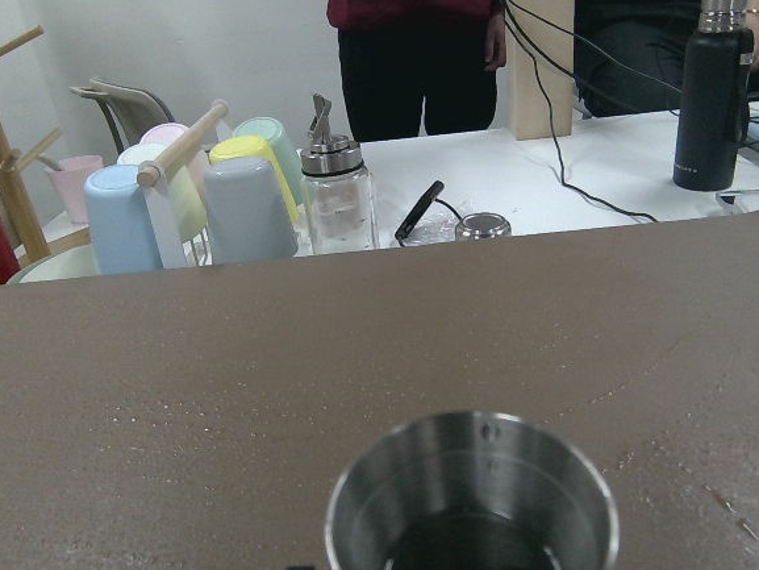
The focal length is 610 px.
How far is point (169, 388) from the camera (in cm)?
33.2
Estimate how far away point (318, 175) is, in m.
0.494
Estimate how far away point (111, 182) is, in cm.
49.5
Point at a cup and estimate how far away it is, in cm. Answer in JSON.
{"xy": [475, 491], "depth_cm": 12.8}
